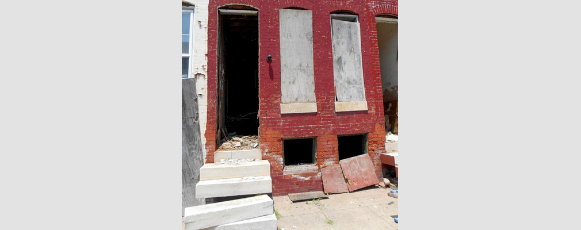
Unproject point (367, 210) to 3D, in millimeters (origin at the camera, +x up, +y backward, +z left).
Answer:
(-2033, -5043, -1642)

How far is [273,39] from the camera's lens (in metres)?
6.03

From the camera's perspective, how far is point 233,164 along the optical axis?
528 cm

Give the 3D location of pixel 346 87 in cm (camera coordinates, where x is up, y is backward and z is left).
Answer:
(74, -643, -150)

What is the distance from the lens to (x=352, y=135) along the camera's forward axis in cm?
666

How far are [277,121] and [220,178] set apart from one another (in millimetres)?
1921

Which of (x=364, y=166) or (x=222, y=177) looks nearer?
(x=222, y=177)

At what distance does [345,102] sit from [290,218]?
10.6 ft

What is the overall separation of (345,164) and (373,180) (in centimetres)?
88

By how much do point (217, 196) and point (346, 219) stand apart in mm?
2521

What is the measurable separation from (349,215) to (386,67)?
5.37 meters

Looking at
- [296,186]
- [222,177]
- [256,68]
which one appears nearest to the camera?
[222,177]

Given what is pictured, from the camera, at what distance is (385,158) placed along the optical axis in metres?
6.41

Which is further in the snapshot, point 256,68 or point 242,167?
point 256,68

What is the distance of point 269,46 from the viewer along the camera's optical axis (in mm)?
5996

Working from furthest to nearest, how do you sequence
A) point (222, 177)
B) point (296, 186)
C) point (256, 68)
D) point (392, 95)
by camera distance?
point (256, 68), point (392, 95), point (296, 186), point (222, 177)

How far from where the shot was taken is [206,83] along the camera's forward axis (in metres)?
5.64

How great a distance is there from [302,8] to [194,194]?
5334 mm

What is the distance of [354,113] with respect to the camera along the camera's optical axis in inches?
253

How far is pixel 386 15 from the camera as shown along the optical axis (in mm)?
6859

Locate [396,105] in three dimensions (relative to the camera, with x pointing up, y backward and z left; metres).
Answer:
(0.31, -7.65, -3.42)

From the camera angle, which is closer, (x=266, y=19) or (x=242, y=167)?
(x=242, y=167)

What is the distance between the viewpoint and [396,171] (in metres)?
6.41
